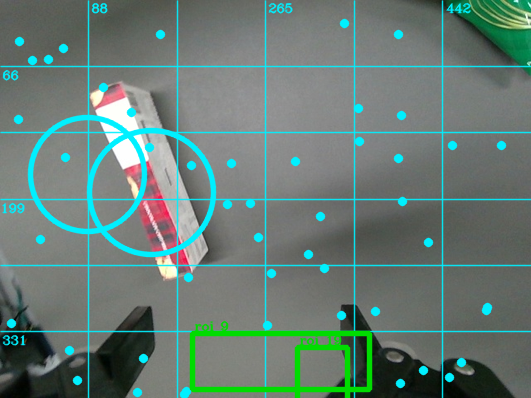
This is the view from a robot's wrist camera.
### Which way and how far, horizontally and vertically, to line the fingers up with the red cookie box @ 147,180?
Left by 12.6cm / up by 4.3cm.

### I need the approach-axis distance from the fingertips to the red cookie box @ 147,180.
22.1cm.

